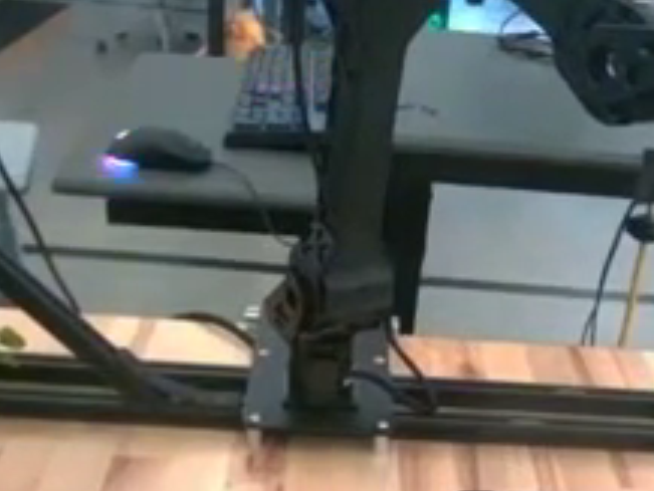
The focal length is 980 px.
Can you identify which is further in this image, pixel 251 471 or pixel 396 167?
pixel 396 167

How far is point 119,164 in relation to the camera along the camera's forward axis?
119.9 centimetres

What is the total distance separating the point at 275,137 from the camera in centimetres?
128.6

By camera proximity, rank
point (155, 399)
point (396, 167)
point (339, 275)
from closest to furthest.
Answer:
point (339, 275) → point (155, 399) → point (396, 167)

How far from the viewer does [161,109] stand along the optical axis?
1356 millimetres

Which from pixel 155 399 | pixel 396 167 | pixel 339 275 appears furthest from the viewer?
pixel 396 167

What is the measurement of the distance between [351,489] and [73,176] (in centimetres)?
58.4

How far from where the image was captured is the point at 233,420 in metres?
0.831

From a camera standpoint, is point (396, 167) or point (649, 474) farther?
point (396, 167)

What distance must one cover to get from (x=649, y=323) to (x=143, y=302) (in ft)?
5.053

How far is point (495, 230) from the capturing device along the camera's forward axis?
3552 mm

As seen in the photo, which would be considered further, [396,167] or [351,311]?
[396,167]

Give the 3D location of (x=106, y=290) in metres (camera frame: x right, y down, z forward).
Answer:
(-0.630, 0.139, 2.918)

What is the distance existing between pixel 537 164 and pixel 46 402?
2.007 ft

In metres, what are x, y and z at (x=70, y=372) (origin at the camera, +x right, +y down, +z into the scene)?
(-0.222, 0.113, 0.874)

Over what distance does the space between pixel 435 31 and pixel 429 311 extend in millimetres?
1442

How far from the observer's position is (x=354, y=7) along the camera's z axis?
0.667m

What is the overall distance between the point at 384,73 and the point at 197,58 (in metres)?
0.966

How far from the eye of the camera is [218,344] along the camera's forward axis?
958 mm

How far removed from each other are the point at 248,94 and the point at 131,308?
154.9 centimetres

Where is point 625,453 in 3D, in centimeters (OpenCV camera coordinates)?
(26.5, 18.3, 83.2)

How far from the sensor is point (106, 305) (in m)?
2.842

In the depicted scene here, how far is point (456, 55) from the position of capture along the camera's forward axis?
1499 millimetres
